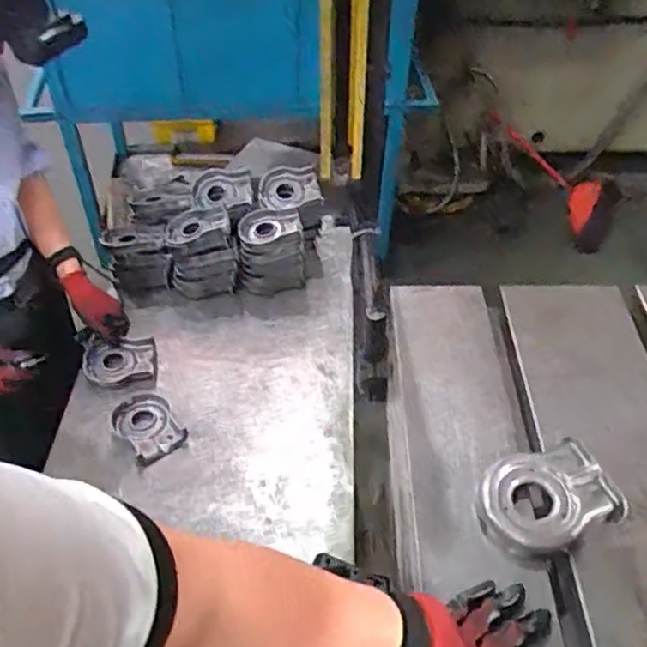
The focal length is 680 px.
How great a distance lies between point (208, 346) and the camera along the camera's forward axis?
4.274 feet

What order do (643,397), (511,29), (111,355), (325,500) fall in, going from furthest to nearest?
(511,29), (111,355), (325,500), (643,397)

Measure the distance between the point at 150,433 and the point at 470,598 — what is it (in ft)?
2.327

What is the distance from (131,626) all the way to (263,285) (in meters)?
1.089

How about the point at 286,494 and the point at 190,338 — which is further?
the point at 190,338

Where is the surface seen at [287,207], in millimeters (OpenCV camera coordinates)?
(-75, -246, 1431)

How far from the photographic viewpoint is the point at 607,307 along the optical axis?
832 millimetres

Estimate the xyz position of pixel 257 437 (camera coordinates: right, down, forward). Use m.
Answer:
(-0.113, 0.196, 1.167)

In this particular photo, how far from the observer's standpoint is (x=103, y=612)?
0.946 feet

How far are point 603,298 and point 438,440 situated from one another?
292mm

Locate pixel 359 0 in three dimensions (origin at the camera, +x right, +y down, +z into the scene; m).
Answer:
(0.037, -0.340, 0.712)

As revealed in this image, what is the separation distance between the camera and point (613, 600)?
1.965 ft

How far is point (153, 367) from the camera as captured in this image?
1.257 m

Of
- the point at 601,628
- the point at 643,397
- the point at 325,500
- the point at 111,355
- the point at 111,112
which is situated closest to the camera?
the point at 601,628

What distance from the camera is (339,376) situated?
48.59 inches

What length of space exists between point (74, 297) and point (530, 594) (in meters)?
0.944

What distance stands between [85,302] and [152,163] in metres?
1.579

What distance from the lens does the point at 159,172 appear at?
2683 mm

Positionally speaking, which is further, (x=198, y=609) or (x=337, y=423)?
(x=337, y=423)

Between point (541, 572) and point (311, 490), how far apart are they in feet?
1.734

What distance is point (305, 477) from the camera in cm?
110.6

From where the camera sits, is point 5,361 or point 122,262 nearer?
point 5,361

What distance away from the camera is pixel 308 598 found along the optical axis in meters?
0.405
